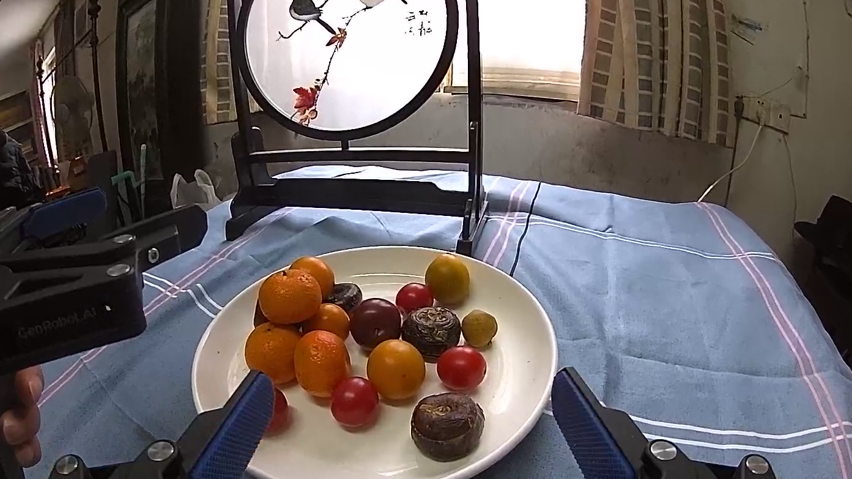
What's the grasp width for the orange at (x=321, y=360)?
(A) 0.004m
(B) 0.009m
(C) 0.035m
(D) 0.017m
(C) 0.035m
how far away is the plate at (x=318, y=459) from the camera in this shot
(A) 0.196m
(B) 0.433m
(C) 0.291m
(A) 0.196m
